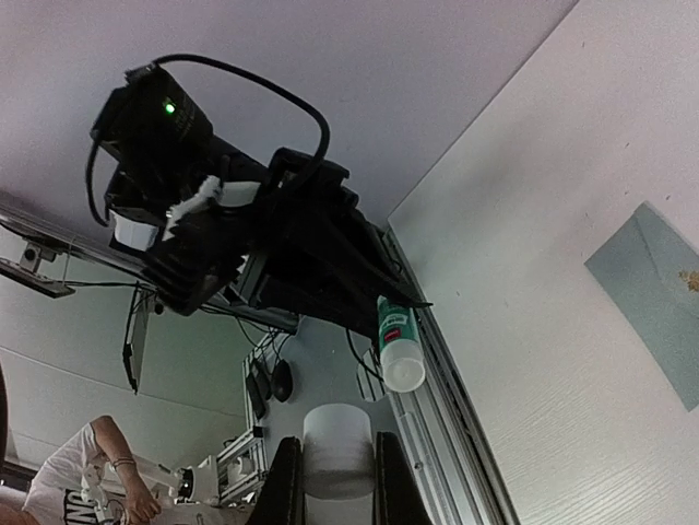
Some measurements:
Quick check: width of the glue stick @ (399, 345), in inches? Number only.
0.7
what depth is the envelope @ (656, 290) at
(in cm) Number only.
31.1
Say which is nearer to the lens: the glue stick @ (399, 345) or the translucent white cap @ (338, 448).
translucent white cap
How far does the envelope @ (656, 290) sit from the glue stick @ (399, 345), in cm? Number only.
35.5
